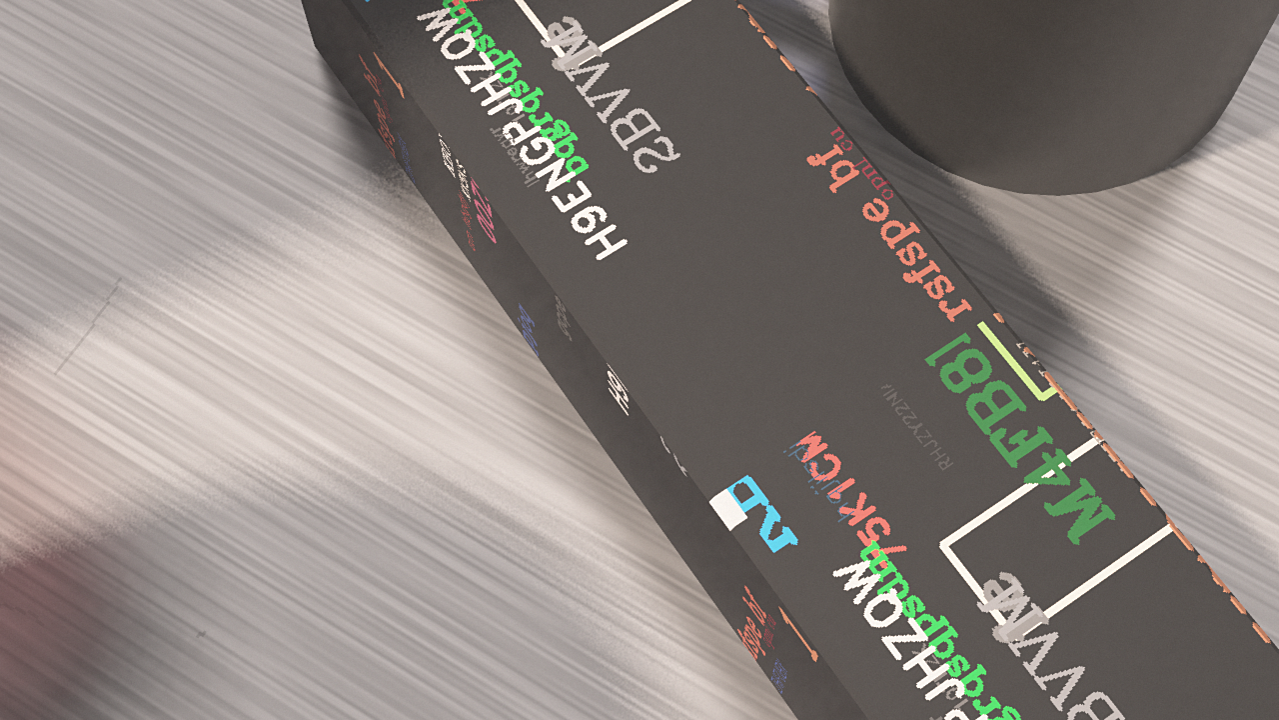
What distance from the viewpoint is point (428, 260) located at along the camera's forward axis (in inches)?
11.01

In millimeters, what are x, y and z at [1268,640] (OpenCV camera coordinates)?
(73, 33, 219)

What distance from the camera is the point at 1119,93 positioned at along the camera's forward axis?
25.7 cm

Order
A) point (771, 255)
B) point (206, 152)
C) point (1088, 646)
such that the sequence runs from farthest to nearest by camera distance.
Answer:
point (206, 152) → point (771, 255) → point (1088, 646)

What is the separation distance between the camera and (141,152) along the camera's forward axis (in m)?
0.287

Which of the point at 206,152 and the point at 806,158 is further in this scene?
the point at 206,152

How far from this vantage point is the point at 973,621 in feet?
0.720

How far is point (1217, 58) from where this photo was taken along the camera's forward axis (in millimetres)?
256

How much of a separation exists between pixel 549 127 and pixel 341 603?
7.2cm

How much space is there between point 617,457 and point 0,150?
109mm

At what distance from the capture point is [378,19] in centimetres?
25.3

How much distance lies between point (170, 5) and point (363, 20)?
0.059 metres

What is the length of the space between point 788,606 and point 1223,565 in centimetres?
7.5

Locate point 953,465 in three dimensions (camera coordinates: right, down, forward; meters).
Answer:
(0.038, 0.013, 0.227)

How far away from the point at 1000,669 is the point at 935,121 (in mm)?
92

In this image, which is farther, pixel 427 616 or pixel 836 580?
pixel 427 616

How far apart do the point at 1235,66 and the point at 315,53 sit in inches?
5.45

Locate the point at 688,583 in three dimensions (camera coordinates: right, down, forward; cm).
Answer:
(0.7, 3.1, 26.0)

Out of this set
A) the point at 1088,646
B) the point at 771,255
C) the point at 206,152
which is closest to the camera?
the point at 1088,646

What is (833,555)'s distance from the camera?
223 mm

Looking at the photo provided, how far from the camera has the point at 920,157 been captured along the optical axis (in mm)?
286

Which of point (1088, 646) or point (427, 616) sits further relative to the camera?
point (427, 616)

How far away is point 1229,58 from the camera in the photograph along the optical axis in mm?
260
